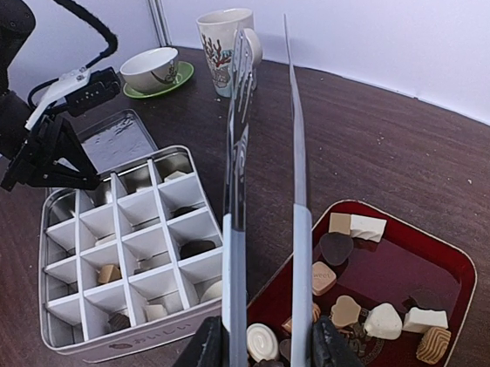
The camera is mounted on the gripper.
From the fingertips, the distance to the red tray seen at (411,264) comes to 21.8 centimetres.
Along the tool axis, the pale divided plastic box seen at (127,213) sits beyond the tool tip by 17.7 centimetres.
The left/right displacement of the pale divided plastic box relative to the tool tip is 14.0 centimetres left.
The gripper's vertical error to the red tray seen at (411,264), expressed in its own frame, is 9.7 centimetres down.
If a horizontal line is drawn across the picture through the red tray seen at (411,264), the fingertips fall below it.
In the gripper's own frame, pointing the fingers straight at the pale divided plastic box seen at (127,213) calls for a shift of 14.0 centimetres left and 6.5 centimetres down.
